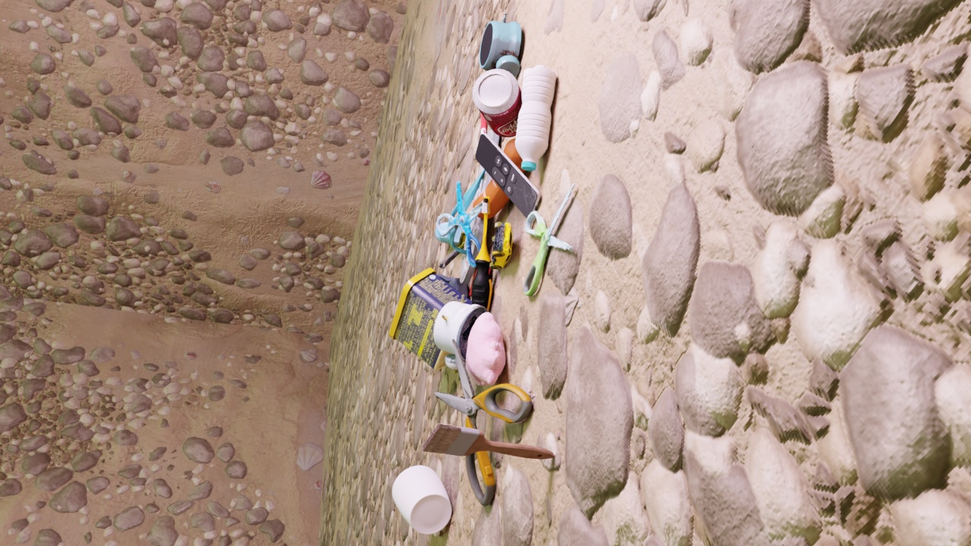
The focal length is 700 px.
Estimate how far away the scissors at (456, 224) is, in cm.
107.4
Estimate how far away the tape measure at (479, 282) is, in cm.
108.6
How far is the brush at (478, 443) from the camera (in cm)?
72.6
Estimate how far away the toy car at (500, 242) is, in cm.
99.4
